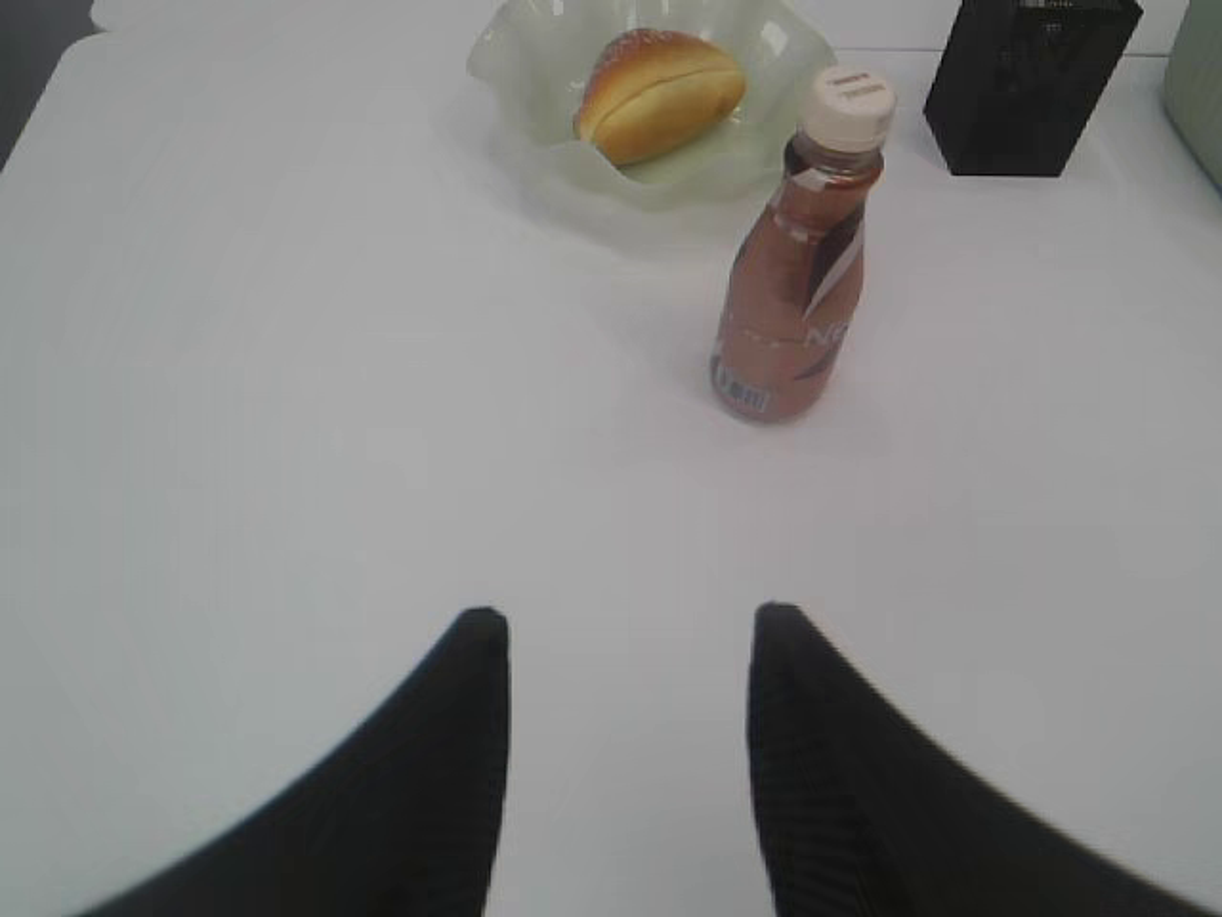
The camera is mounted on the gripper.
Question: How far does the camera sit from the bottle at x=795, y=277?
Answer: 37.6 centimeters

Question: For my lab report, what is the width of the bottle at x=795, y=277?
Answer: 4.5 centimeters

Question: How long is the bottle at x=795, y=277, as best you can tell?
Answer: 15.8 centimeters

